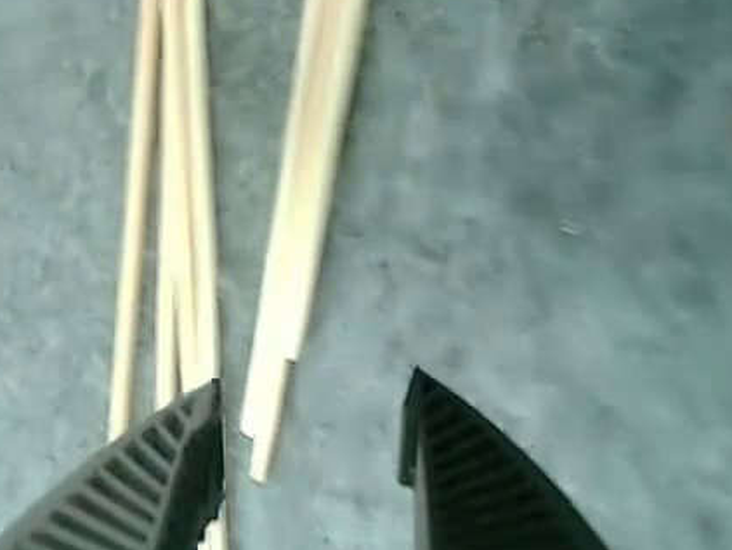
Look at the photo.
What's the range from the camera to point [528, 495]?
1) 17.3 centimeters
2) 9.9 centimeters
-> 2)
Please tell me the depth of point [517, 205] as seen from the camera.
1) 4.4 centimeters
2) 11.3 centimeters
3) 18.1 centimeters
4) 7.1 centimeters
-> 3)
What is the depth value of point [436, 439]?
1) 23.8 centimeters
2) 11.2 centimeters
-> 2)
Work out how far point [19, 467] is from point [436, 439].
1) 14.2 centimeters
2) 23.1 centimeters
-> 2)
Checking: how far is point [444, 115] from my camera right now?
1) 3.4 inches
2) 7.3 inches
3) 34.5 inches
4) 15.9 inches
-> 2)
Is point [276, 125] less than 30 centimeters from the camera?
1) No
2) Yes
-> 2)
